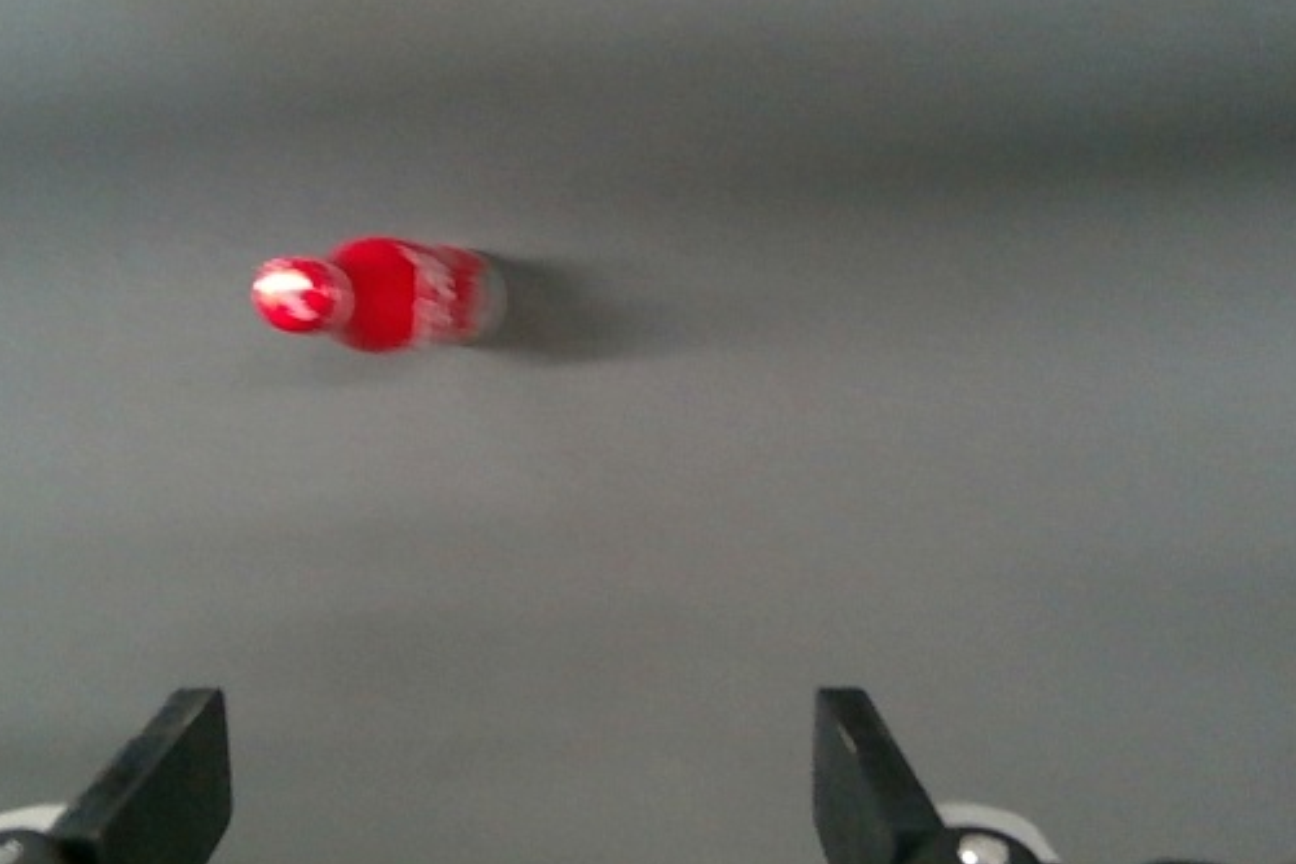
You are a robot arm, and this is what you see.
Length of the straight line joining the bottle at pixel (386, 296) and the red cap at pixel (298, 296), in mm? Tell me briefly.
50 millimetres
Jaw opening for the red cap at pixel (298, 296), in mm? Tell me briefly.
About 36 millimetres across.
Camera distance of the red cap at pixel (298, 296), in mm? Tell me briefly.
Roughly 360 millimetres from the viewpoint.
